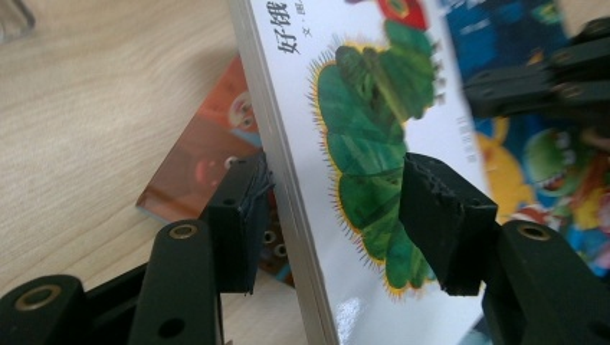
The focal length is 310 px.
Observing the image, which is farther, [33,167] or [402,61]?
[402,61]

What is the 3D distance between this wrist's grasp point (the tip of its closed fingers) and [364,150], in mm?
25

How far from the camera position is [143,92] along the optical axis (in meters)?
0.15

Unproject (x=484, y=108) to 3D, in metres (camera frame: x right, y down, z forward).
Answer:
(0.099, -0.035, 0.172)

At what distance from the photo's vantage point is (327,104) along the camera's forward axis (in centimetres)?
12.0

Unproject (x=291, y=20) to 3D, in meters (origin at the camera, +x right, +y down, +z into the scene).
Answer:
(-0.005, -0.057, 0.116)

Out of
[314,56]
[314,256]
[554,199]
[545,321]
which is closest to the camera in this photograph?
[545,321]

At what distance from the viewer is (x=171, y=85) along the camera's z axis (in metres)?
0.15

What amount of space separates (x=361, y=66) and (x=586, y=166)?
0.21 m

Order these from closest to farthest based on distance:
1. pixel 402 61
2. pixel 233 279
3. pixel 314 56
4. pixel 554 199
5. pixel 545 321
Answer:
pixel 545 321, pixel 233 279, pixel 314 56, pixel 402 61, pixel 554 199

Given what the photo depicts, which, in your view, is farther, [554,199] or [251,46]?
[554,199]

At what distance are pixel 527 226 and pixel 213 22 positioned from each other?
166 mm

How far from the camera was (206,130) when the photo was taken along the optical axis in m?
0.14

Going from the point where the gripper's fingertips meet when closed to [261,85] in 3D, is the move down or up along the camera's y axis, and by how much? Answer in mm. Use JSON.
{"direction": "up", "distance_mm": 32}

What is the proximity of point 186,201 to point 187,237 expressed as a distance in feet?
0.24

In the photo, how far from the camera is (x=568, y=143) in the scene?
0.733ft

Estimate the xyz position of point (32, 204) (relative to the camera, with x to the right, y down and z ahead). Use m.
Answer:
(-0.116, 0.014, 0.132)

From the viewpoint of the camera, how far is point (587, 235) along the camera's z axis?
22.5 cm

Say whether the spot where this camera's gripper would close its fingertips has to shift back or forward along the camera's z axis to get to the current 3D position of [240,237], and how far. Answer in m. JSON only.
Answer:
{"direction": "back", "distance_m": 0.036}

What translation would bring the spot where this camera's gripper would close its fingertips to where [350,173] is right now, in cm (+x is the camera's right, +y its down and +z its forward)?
(0.7, -0.2, 0.8)

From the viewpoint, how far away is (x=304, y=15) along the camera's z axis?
0.12m

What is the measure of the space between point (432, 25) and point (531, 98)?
67mm

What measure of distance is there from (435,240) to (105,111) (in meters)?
0.15

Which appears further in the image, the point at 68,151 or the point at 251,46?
the point at 68,151

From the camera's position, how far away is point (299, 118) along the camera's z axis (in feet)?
0.35

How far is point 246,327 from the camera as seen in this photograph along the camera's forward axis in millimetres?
161

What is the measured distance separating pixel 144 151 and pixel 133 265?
5.3cm
